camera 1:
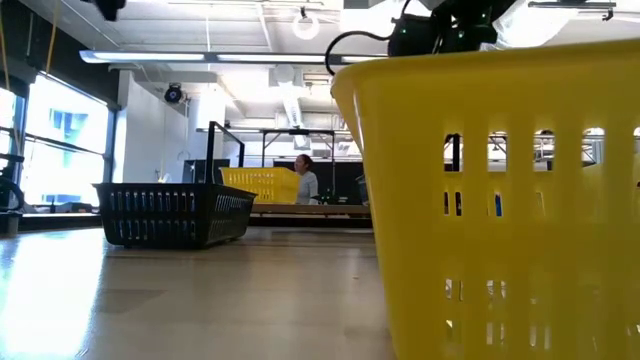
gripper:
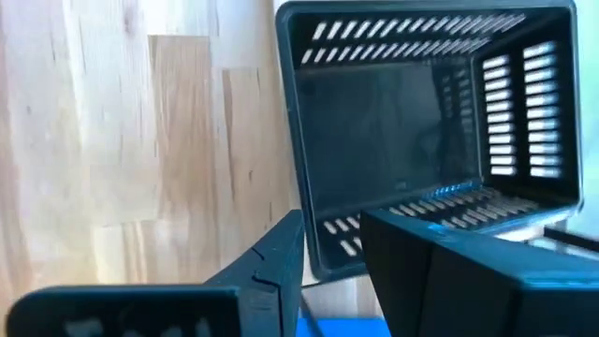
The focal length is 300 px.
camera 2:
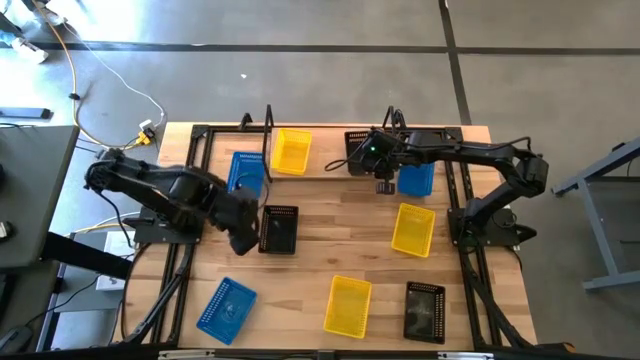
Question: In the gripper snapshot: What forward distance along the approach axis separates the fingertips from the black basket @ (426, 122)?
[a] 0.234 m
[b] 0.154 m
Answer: [b] 0.154 m

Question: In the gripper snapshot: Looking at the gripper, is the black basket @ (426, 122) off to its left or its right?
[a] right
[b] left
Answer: [a] right

